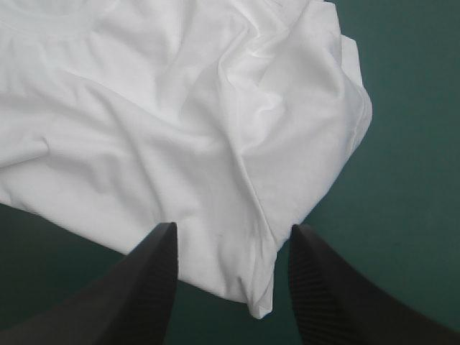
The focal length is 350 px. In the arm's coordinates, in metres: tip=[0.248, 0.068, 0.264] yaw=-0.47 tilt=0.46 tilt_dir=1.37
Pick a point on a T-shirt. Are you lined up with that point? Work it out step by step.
T-shirt: at (211, 116)
Where the gripper would land: (255, 212)
Gap right in the picture ≈ -0.039 m
Gap up in the picture ≈ 0.079 m
Picture right, in the arm's axes = (cos(yaw), sin(yaw)) = (cos(-0.47), sin(-0.47)) = (0.892, -0.453)
Picture up, in the arm's axes = (-sin(yaw), cos(yaw)) = (0.453, 0.892)
Move = gap right * picture right + gap up * picture up = -0.039 * (0.892, -0.453) + 0.079 * (0.453, 0.892) = (0.001, 0.088) m
Goal = tip + move = (0.248, 0.068) + (0.001, 0.088) = (0.249, 0.156) m
Distance to move = sqrt(0.001^2 + 0.088^2) = 0.088 m
Lined up (within 0.02 m)? 0.088 >= 0.02, so no
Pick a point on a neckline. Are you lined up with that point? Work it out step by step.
Neckline: at (36, 24)
Where the gripper would land: (255, 212)
Gap right in the picture ≈ -0.207 m
Gap up in the picture ≈ 0.166 m
Picture right, in the arm's axes = (cos(yaw), sin(yaw)) = (cos(-0.47), sin(-0.47)) = (0.892, -0.453)
Picture up, in the arm's axes = (-sin(yaw), cos(yaw)) = (0.453, 0.892)
Move = gap right * picture right + gap up * picture up = -0.207 * (0.892, -0.453) + 0.166 * (0.453, 0.892) = (-0.109, 0.242) m
Goal = tip + move = (0.248, 0.068) + (-0.109, 0.242) = (0.139, 0.310) m
Distance to move = sqrt((-0.109)^2 + 0.242^2) = 0.265 m
Lined up (within 0.02 m)? 0.265 >= 0.02, so no
